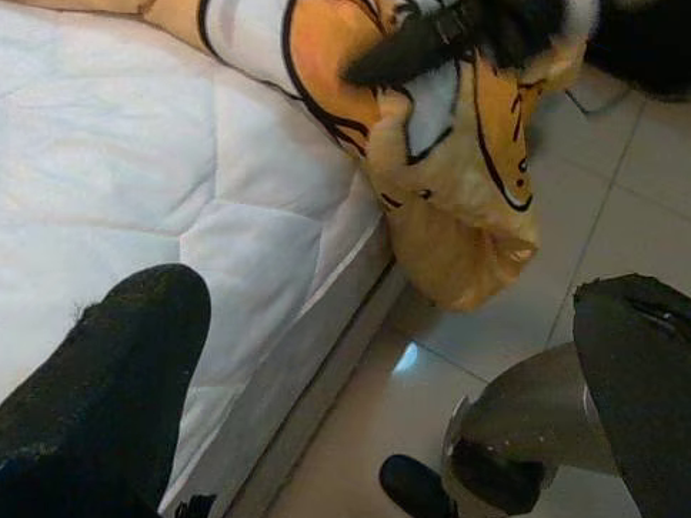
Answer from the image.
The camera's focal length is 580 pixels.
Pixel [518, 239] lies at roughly 0.520 m from the camera.
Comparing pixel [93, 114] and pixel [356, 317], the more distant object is pixel [356, 317].
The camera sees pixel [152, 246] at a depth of 0.320 m.
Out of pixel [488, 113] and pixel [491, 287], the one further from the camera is pixel [491, 287].
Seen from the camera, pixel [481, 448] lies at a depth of 0.495 m.
